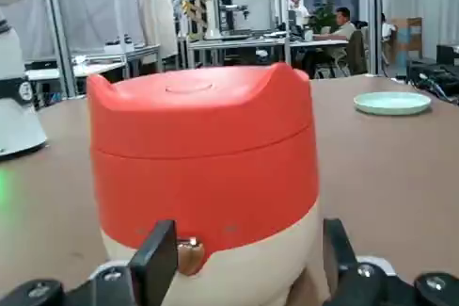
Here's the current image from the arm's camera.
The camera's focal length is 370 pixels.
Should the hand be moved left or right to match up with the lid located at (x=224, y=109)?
Left.
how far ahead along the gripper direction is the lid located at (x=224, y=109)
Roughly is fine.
Approx. 2 inches.
